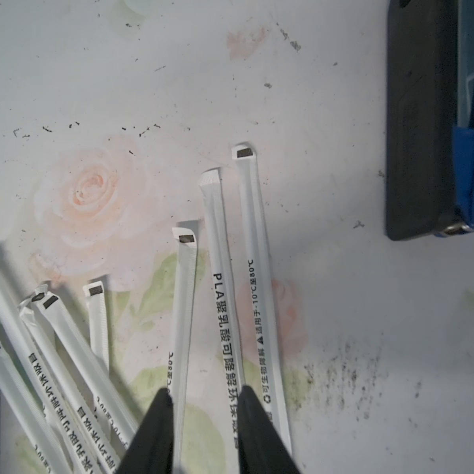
how far do my fingers have to go to hit the stapler @ [464, 48], each way
I need it in metres. No need to be exact. 0.14 meters to the right, 0.11 meters up, 0.11 meters forward
